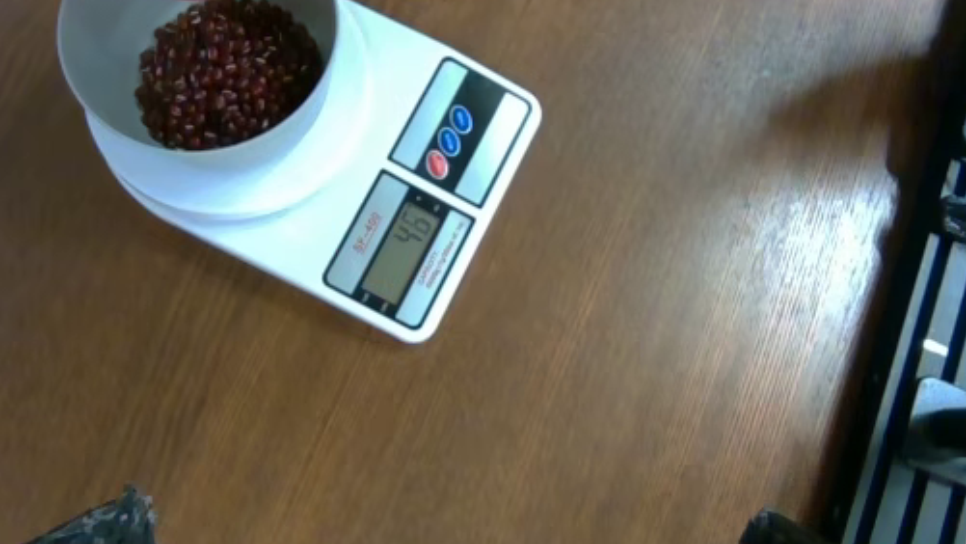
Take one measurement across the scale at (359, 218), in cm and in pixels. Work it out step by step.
Real size ≈ 15.2 cm
Edges: (244, 259), (368, 11)
Size in the image = √((368 − 244)² + (259 − 11)²) = 277 px
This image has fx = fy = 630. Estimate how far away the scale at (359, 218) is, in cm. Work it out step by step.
Depth = focal length × real size / size in the image = 630 × 15.2 / 277 = 34.6 cm
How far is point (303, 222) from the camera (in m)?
0.318
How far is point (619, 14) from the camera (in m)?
0.374
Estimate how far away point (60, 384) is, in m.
0.324
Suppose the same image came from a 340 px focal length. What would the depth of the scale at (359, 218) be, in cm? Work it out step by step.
Depth = focal length × real size / size in the image = 340 × 15.2 / 277 = 18.7 cm
